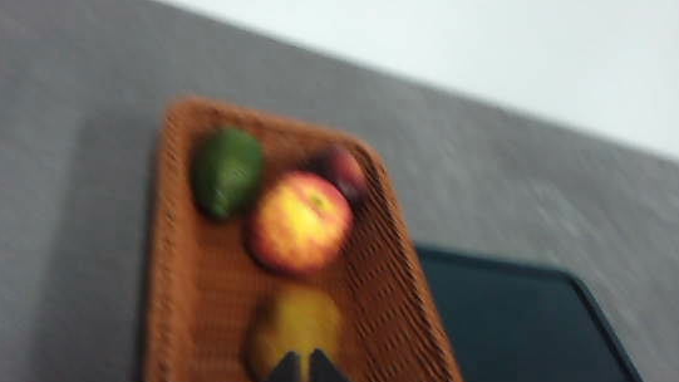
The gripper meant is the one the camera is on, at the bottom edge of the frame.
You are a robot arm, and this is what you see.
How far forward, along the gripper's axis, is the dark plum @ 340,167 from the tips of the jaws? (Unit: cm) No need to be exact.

Around 34 cm to go.

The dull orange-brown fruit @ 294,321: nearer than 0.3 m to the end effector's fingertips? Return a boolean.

true

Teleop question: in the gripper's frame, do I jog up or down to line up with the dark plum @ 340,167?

In the end effector's frame, the vertical direction toward the dark plum @ 340,167 is down.

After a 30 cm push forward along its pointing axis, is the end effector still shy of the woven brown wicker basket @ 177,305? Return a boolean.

false

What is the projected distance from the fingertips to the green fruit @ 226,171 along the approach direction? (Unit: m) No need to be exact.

Approx. 0.30 m.

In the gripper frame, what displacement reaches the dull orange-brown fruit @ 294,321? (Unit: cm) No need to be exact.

Shift 1 cm to the left, 10 cm down and 20 cm forward.

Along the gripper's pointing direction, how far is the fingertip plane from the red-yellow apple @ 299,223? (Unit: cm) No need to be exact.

27 cm along the approach axis.

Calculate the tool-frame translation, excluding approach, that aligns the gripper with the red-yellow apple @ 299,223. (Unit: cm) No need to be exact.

The sideways and vertical offset from the gripper's axis to the red-yellow apple @ 299,223 is 1 cm to the left and 6 cm down.

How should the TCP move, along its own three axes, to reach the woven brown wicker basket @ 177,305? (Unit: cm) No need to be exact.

Using the gripper's own axes, the move from the fingertips to the woven brown wicker basket @ 177,305 is 7 cm to the left, 8 cm down and 19 cm forward.

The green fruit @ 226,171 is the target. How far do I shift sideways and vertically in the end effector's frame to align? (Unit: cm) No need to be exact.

The alignment correction needed for the green fruit @ 226,171 in the tool frame is 6 cm to the left and 4 cm down.

